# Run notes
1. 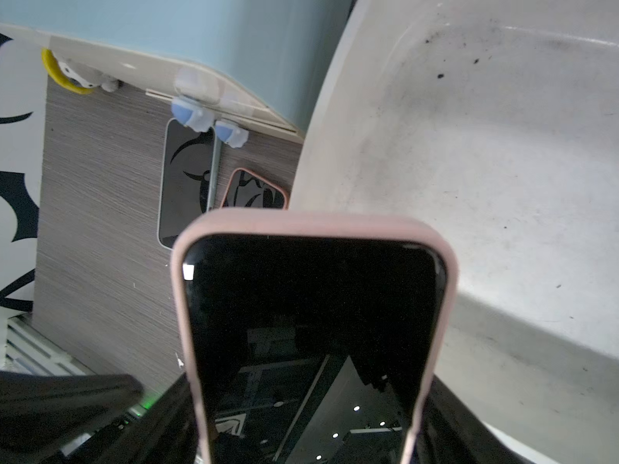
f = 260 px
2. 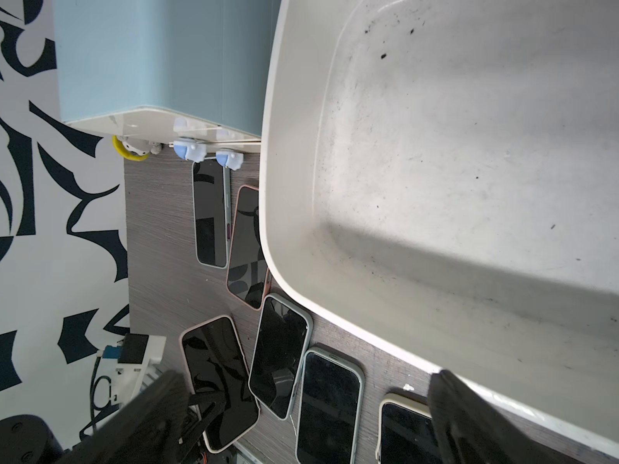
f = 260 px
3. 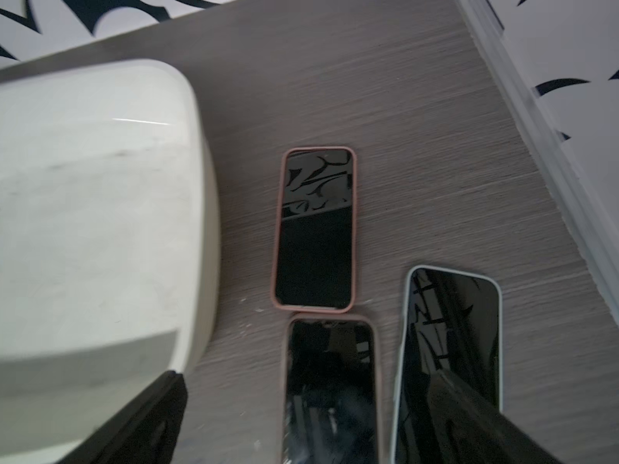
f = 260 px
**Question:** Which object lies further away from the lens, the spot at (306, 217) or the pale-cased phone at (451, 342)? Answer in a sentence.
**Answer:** That's the spot at (306, 217).

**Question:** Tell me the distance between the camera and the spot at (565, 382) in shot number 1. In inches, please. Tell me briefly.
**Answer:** Close to 8.0 inches.

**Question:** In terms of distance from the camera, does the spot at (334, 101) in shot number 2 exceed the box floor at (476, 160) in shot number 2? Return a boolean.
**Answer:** True

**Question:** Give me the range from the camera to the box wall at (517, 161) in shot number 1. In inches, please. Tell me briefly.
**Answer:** About 7.8 inches.

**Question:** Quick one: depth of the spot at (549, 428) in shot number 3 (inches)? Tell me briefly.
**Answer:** Roughly 7.3 inches.

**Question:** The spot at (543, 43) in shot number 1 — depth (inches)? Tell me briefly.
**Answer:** 7.4 inches, roughly.

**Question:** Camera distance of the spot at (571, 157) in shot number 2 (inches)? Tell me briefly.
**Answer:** About 6.7 inches from the camera.

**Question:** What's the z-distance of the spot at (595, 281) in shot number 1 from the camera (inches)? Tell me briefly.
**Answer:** 7.6 inches from the camera.

